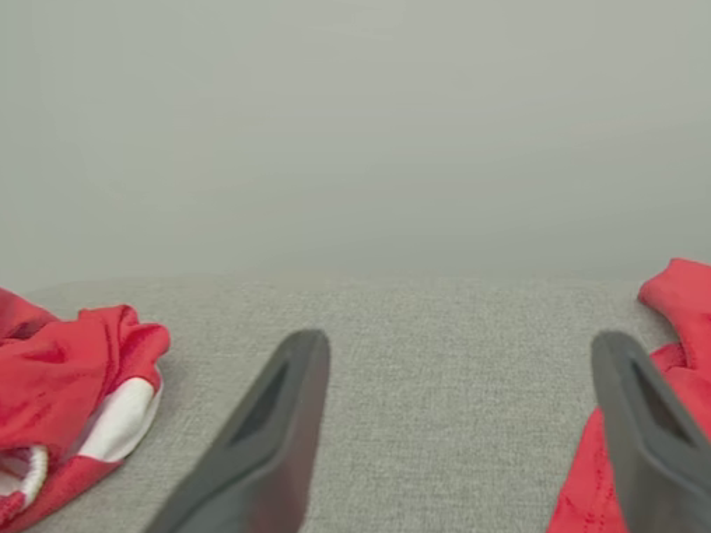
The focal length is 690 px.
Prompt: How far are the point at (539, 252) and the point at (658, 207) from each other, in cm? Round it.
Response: It's about 13 centimeters.

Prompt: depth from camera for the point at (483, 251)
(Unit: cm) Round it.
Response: 71 centimeters.

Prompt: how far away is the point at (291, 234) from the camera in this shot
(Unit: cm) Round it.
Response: About 76 centimeters from the camera.

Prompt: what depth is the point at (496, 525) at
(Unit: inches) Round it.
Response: Roughly 9 inches from the viewpoint.

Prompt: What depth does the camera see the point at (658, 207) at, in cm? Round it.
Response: 65 centimeters, roughly.

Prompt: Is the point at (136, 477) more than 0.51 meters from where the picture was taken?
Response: no

